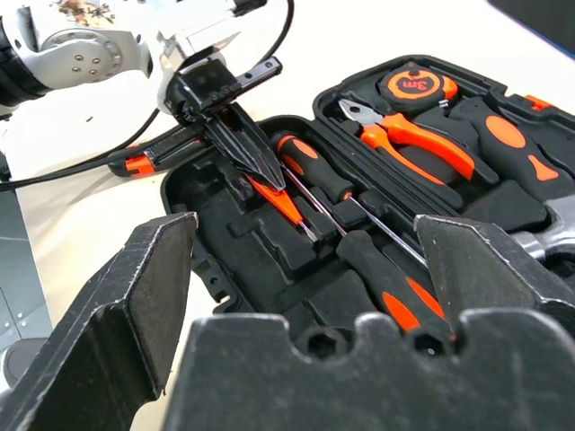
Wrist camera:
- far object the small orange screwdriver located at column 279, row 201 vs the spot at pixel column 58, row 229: The spot at pixel column 58, row 229
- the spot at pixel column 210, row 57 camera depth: 10 in
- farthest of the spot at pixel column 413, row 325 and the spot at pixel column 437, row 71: The spot at pixel column 437, row 71
